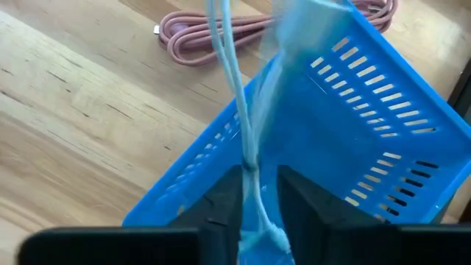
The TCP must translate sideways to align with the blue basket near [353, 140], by 2.8 in to the right.
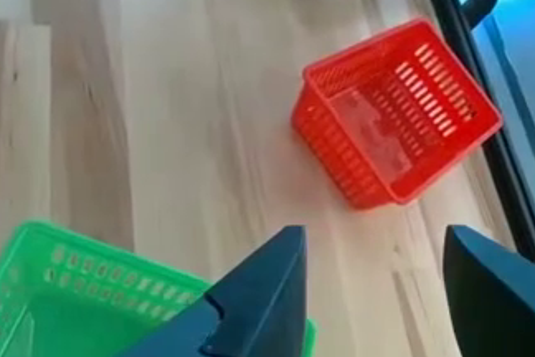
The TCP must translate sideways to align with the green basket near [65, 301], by 5.8 in to the left.
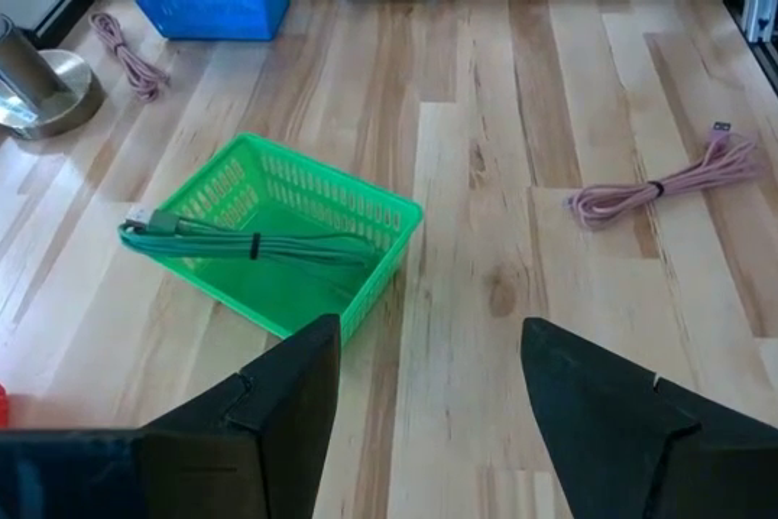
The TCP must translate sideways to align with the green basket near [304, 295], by 2.8 in to the left.
